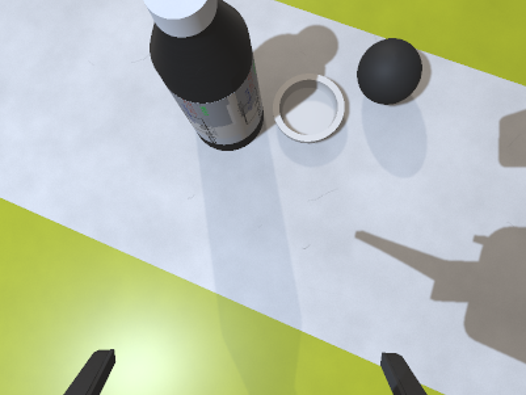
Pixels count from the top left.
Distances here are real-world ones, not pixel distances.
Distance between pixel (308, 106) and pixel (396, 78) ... 66 millimetres
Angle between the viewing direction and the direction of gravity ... 12 deg
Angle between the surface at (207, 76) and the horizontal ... 64 deg
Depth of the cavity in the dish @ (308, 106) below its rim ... 9 millimetres
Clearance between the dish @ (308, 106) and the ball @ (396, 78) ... 13 millimetres
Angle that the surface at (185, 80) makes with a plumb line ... 26 deg
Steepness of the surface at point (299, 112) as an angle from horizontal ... 0 deg
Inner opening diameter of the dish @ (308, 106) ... 42 millimetres
